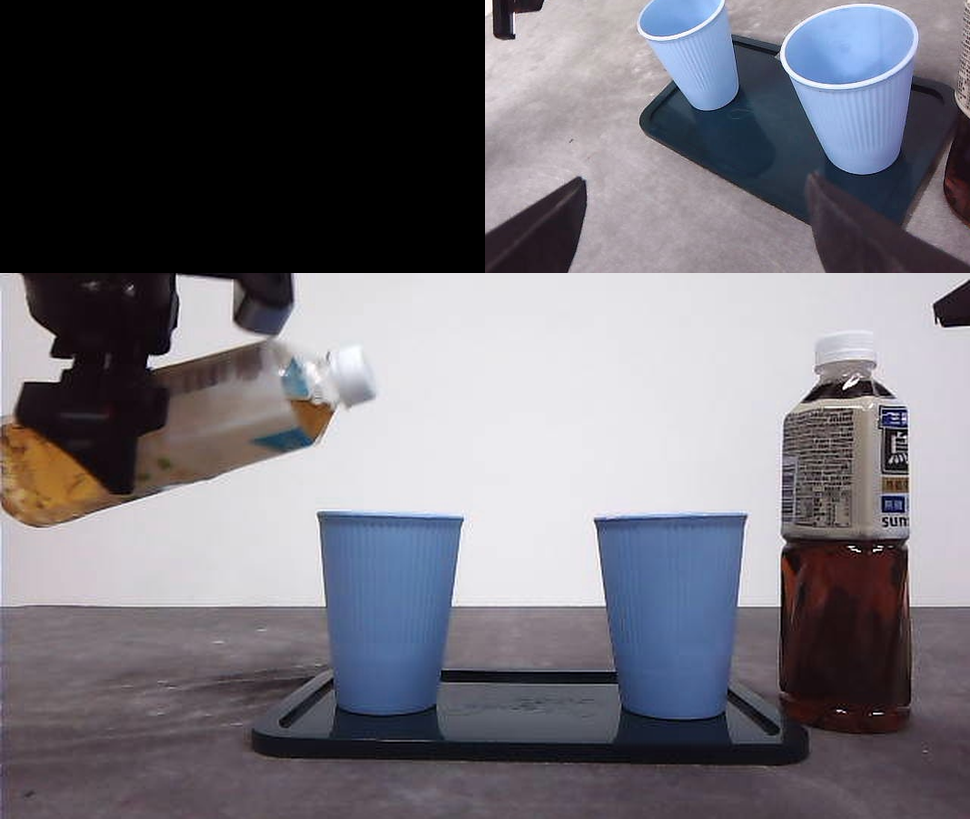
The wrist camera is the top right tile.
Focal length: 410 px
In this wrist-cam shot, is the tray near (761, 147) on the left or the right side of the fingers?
Right
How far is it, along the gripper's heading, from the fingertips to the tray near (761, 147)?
8.3 in
